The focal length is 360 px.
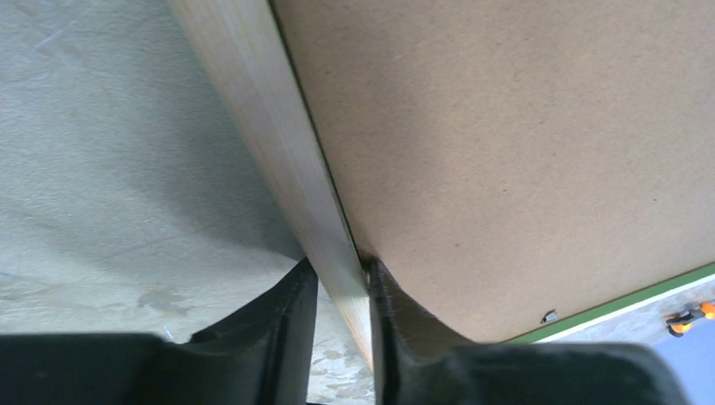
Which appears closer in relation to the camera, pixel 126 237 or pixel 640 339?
pixel 126 237

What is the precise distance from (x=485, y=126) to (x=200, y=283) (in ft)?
0.395

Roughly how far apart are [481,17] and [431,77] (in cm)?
1.8

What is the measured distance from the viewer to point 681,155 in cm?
15.6

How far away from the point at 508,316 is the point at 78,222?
23.7 centimetres

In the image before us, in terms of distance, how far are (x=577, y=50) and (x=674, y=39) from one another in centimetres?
3.4

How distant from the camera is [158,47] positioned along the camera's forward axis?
0.259ft

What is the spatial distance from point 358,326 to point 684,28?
0.164m

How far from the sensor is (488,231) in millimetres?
158

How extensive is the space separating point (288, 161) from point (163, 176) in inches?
1.45

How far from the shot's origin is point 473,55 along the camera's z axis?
0.312 ft

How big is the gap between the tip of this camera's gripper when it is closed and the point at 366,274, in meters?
0.011

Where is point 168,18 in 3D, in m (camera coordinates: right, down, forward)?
(-0.041, -0.039, 0.075)

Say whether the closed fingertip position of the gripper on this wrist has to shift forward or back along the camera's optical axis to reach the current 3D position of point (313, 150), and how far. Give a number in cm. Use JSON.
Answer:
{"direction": "back", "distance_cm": 4.8}

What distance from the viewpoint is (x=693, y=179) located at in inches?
6.85

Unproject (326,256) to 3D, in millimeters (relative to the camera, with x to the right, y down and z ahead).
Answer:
(-13, 19, 132)

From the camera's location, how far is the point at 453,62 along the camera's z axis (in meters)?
0.095

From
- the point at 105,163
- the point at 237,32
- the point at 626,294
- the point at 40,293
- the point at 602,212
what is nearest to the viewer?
the point at 237,32

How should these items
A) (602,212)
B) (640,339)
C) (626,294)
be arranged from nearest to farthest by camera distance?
(602,212) → (626,294) → (640,339)

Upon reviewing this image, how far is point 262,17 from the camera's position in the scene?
0.074 metres

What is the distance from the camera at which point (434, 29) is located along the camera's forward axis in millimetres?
87

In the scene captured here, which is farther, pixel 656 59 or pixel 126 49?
pixel 656 59

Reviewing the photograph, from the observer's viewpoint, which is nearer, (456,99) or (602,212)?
(456,99)

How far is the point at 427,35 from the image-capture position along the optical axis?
0.088 m

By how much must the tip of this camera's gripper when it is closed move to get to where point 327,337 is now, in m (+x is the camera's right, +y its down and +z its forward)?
(-0.013, 0.052, 0.061)

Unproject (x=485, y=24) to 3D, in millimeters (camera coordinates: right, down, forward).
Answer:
(30, -45, 90)

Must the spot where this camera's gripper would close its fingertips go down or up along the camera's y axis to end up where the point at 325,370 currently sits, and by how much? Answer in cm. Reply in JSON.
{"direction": "down", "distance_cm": 8.9}
